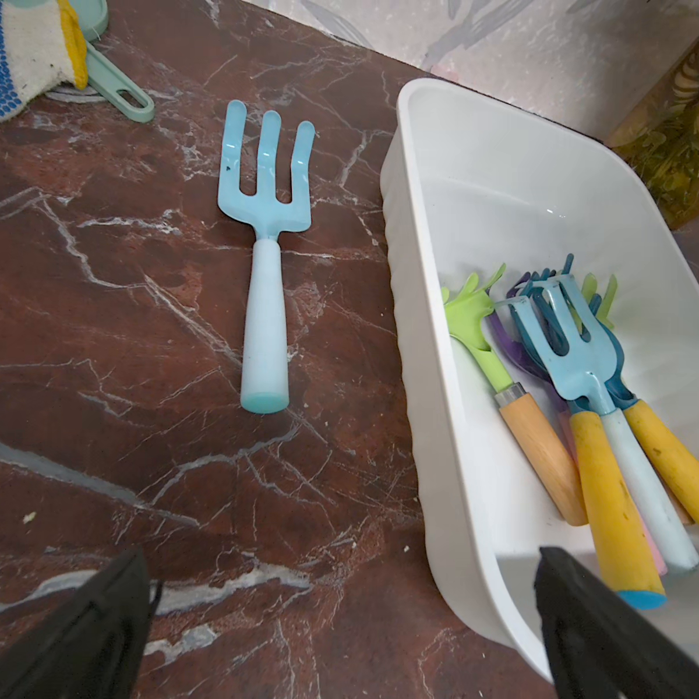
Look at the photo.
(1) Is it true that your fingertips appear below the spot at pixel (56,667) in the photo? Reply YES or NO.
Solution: NO.
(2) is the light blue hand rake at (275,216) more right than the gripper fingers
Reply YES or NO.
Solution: NO
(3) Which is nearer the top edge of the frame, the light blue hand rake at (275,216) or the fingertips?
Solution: The light blue hand rake at (275,216) is nearer the top of the frame than the fingertips.
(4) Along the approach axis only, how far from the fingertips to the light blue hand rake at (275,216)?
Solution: The gripper's remaining advance to be level with the light blue hand rake at (275,216) is 21.6 cm.
